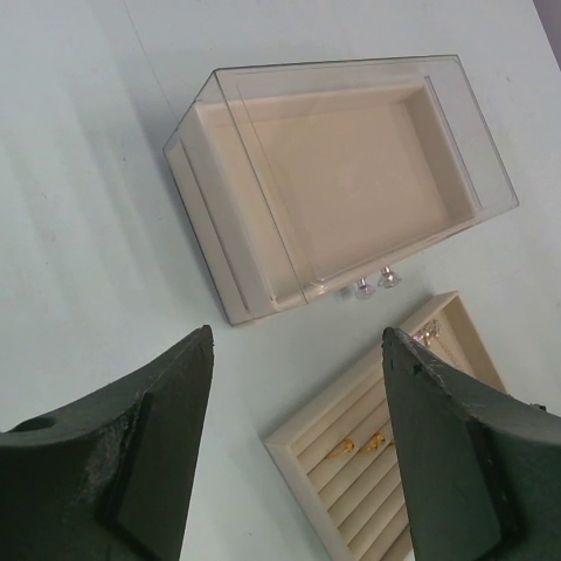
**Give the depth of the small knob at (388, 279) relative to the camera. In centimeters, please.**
34.6

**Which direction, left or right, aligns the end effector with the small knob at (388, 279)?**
right

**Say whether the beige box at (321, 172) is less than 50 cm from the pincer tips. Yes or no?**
Yes.

